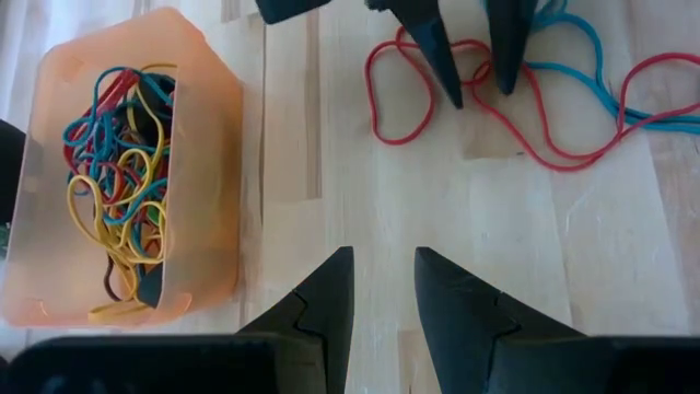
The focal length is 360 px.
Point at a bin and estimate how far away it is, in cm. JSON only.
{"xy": [218, 131], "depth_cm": 23.1}
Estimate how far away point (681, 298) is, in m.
0.159
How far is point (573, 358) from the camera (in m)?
0.041
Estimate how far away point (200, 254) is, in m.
0.201
